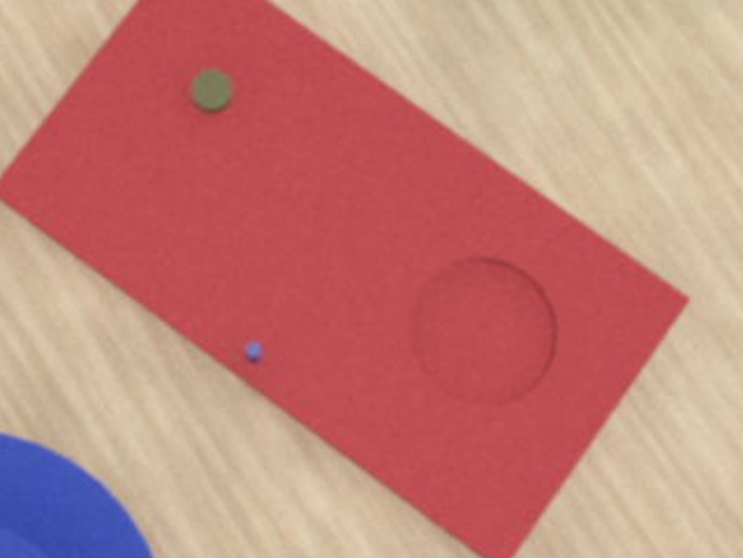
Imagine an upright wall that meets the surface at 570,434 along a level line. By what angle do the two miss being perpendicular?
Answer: 0 deg
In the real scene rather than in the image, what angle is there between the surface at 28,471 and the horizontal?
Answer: 14 deg
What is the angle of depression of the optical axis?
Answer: 81 deg
